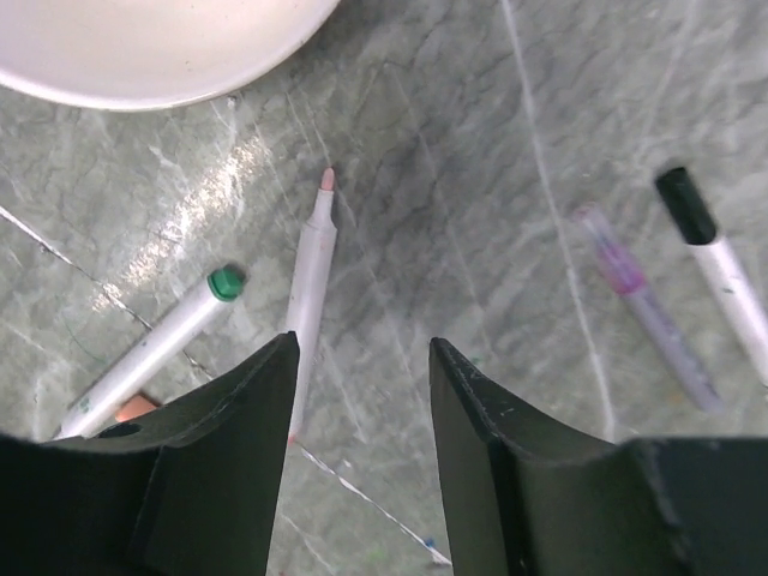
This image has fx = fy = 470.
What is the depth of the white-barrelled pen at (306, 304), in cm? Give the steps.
Physical span ~ 1.3 cm
Opposite edges: (289, 301), (322, 307)
Span in the image = sqrt((322 - 289)**2 + (307 - 301)**2) = 34 px
Distance = focal length * physical span / span in the image = 470 * 1.3 / 34 = 18.0 cm
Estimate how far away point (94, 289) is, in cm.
17.4
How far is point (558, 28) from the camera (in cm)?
16.0
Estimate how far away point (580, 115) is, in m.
0.17
